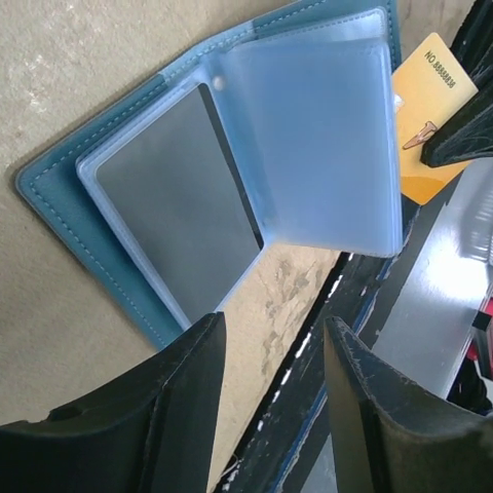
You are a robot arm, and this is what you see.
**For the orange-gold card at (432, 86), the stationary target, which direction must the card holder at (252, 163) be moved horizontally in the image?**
right

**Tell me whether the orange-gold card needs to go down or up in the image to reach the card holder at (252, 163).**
down

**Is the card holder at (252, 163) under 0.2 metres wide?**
yes

